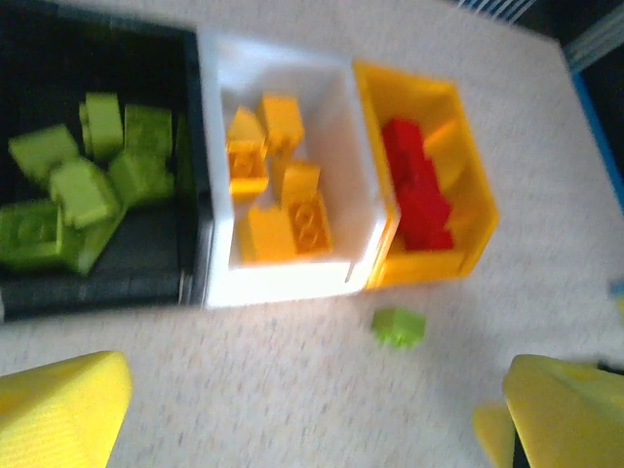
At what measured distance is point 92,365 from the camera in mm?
81

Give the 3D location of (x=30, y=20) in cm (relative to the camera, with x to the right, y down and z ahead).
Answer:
(-16.3, -12.3, 21.8)

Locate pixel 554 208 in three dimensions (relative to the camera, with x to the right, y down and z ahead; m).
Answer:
(0.324, -0.034, 0.502)

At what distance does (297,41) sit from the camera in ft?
1.307

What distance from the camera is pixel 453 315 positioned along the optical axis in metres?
0.369

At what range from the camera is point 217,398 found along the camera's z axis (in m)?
0.257

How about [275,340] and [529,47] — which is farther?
[529,47]

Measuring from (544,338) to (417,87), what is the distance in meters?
0.303

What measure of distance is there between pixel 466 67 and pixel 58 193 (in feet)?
1.685

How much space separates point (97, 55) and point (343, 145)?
18.1 centimetres

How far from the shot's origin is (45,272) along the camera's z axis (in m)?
0.229

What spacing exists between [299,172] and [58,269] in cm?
17.9

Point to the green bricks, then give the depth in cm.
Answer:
(89, 186), 22.4 cm

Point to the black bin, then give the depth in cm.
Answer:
(98, 293), 21.4 cm

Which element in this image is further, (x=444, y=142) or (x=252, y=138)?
(x=444, y=142)

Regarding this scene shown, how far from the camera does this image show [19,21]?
0.217 meters

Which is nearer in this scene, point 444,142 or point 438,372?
point 438,372

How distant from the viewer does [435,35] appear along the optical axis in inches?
20.23

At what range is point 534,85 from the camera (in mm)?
590
